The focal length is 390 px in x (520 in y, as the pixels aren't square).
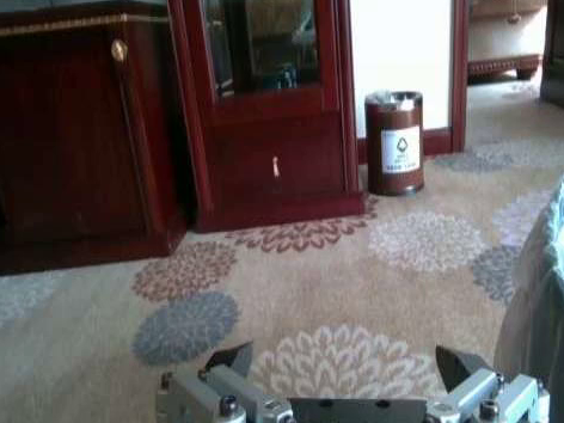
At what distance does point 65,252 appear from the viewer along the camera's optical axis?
1.343 m

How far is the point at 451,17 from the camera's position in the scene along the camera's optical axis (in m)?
1.659

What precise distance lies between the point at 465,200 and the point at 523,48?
249.0 centimetres

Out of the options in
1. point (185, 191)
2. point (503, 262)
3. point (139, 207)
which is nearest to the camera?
point (503, 262)

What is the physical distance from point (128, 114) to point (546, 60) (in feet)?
8.421

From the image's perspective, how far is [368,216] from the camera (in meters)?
1.326

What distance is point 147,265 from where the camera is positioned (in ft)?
4.186

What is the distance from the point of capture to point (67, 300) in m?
1.172

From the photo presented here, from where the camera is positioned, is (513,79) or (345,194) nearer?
(345,194)

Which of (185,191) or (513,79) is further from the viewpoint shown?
(513,79)

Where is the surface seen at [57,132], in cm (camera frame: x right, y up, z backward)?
(-67.3, 17.9, -125.9)

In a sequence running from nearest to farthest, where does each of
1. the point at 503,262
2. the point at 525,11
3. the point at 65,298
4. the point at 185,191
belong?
the point at 503,262 < the point at 65,298 < the point at 185,191 < the point at 525,11

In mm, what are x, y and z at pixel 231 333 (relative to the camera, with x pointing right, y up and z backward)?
(-115, -212, -908)

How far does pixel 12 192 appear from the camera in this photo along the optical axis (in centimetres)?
132.2

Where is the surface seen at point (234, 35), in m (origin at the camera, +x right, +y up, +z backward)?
(-0.148, 0.426, -1.287)

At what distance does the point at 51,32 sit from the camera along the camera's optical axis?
1184 mm

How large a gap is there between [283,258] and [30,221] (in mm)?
837

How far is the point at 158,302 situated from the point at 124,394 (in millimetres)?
292

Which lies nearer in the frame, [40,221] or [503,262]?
[503,262]

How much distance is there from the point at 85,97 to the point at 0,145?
0.299 m

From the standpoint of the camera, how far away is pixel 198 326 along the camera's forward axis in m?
0.955

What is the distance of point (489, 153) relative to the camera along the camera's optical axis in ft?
5.566

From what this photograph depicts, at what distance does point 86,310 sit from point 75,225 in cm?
32.0
